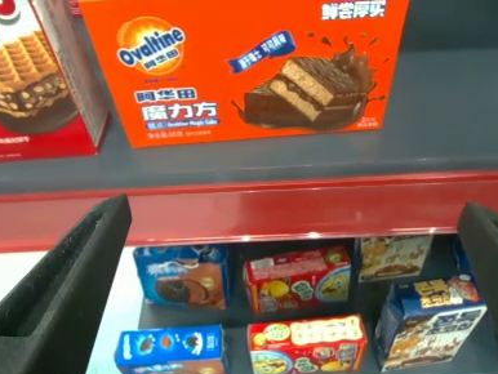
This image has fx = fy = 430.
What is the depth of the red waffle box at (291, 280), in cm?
58.0
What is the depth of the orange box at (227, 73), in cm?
24.4
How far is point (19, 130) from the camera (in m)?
0.258
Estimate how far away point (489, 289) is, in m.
0.111
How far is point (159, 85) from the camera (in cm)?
24.2
